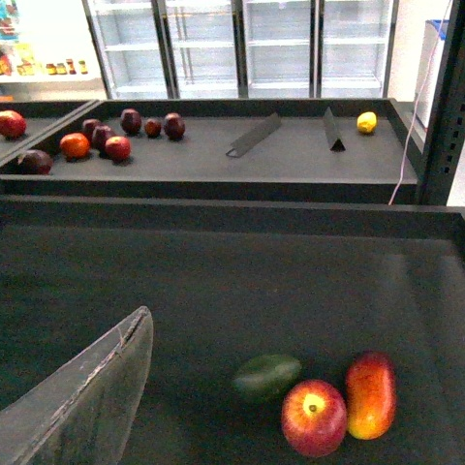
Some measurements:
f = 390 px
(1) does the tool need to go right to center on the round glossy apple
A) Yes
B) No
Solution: A)
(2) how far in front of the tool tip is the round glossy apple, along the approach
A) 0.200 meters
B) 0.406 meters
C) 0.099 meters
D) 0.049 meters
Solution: A)
